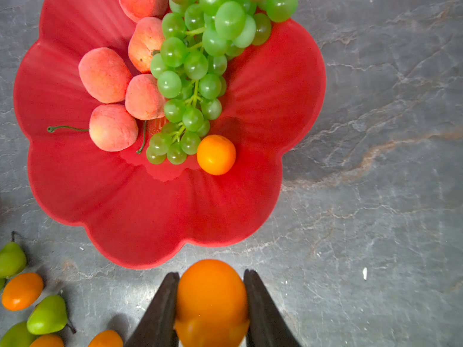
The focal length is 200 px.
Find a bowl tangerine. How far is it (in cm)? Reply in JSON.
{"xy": [216, 154], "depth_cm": 15.9}
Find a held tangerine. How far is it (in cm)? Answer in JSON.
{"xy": [212, 299], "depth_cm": 7.4}
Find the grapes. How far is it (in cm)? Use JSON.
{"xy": [194, 67], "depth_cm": 15.1}
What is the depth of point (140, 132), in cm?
20.6
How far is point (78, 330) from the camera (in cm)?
21.9
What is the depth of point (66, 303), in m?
0.224
